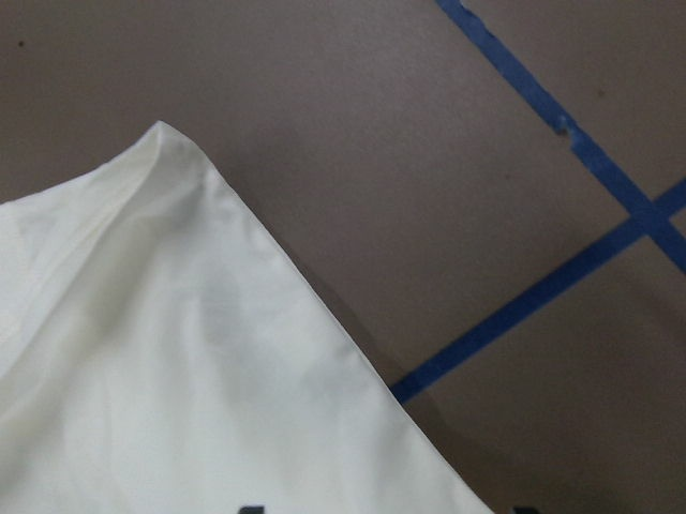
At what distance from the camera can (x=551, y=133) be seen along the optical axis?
9.01 inches

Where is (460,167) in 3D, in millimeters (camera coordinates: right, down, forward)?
(56, -42, 239)

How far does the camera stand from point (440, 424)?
228mm

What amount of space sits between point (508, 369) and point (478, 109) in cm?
12.4

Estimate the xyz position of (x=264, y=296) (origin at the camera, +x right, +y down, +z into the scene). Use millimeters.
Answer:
(-41, 21, 253)

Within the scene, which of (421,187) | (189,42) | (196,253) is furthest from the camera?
(189,42)

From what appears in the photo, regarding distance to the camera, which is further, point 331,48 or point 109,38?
point 109,38

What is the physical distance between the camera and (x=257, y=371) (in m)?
0.243

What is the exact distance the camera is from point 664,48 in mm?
220

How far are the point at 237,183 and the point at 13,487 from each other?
21.7cm

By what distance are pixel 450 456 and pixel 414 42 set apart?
0.203 metres

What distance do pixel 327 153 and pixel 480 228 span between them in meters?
0.087

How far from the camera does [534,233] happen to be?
0.742 feet

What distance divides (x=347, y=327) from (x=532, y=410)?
92 mm

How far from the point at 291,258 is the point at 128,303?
0.095 metres

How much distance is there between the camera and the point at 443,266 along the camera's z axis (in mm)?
236

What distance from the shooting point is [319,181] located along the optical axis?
258mm

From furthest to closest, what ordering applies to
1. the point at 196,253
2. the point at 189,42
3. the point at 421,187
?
the point at 189,42 > the point at 196,253 > the point at 421,187

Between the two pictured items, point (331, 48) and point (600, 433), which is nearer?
point (600, 433)

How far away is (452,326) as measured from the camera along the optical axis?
0.232m

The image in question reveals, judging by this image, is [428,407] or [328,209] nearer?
[428,407]

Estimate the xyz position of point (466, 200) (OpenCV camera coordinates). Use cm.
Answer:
(5.8, -2.6, 23.6)

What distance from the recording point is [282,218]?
262mm
